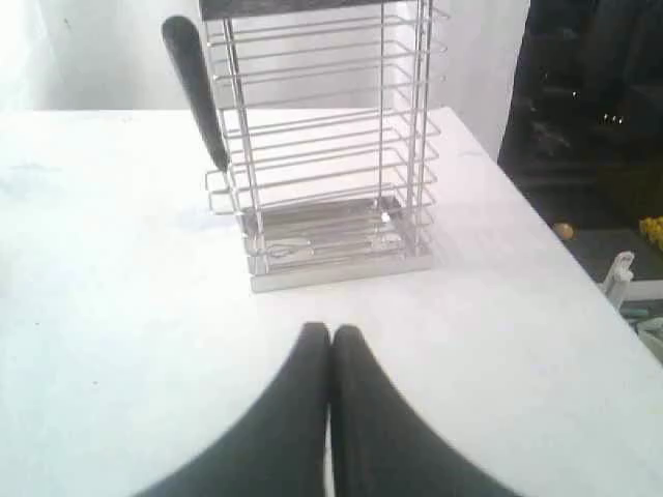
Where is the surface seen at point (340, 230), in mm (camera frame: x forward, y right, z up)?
(465, 9, -4)

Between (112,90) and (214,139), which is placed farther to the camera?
(112,90)

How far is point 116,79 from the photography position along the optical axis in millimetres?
844

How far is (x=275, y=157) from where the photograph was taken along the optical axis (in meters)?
0.601

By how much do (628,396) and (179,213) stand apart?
1.295 feet

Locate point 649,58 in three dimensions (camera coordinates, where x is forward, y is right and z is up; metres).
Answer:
(1.160, 0.718, 0.378)

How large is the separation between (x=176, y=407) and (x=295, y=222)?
0.692 feet

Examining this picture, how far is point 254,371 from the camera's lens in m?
0.332

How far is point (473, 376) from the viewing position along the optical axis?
325mm

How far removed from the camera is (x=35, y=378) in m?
0.332

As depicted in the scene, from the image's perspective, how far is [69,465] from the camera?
0.280 meters

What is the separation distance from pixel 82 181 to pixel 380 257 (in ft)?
1.144

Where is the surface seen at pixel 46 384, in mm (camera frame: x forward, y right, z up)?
(327, -180, -101)

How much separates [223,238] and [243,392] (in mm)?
177

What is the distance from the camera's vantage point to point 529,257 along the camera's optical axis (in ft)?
1.411

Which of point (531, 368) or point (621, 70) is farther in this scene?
point (621, 70)

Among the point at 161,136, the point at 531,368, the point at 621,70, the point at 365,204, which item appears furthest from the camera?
the point at 621,70

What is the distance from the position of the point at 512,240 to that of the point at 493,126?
0.801 m

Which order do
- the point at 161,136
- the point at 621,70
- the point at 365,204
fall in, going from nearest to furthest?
the point at 365,204 < the point at 161,136 < the point at 621,70

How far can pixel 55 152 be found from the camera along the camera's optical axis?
62.3 cm

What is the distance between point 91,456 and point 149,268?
171 millimetres

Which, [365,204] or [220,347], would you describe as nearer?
[220,347]

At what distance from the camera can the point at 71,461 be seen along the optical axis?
0.282 m
